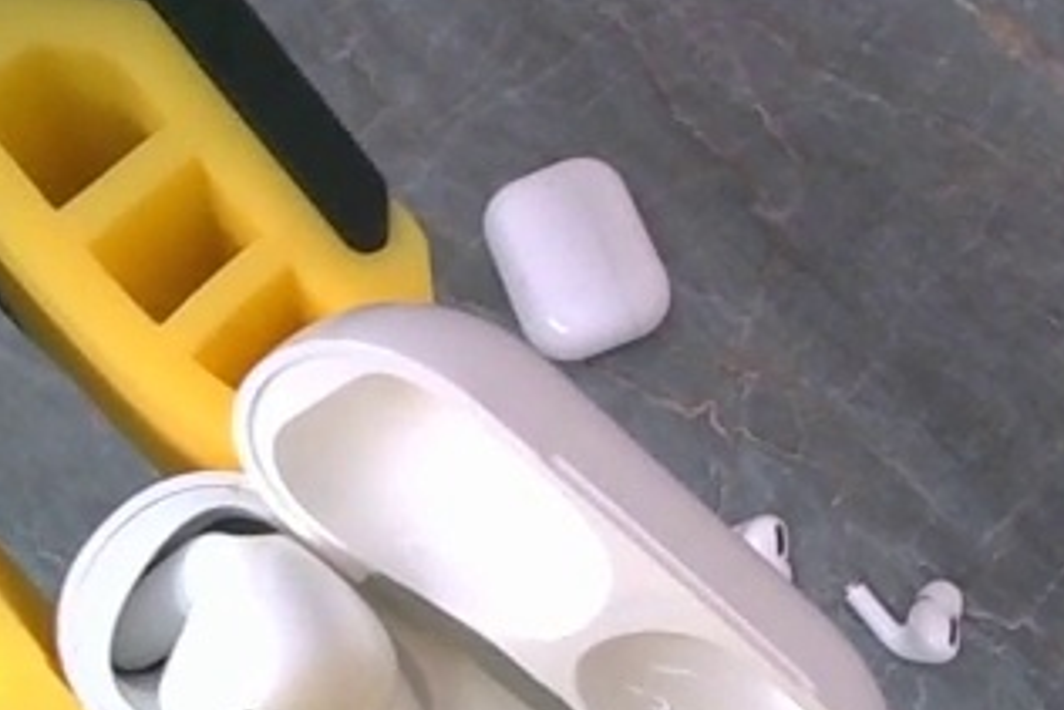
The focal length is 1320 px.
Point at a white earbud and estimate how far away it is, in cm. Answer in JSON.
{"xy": [927, 637], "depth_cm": 34.3}
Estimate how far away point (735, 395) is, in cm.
38.4
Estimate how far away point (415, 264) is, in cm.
10.7
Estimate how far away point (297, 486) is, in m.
0.094
